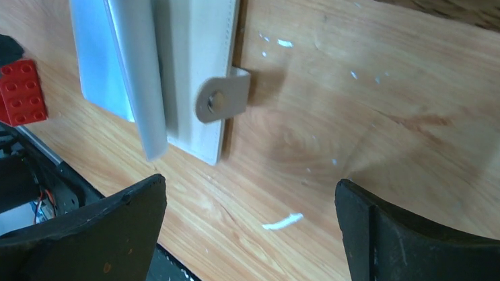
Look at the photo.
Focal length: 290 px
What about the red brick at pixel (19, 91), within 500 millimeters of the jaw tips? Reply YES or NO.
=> YES
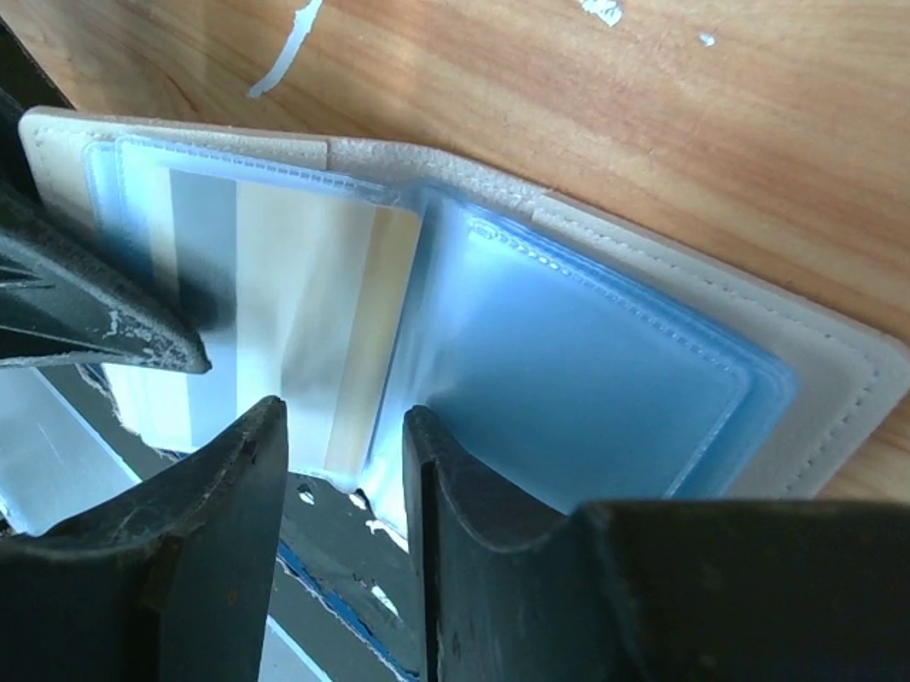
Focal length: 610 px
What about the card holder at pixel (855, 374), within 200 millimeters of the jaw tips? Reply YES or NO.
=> YES
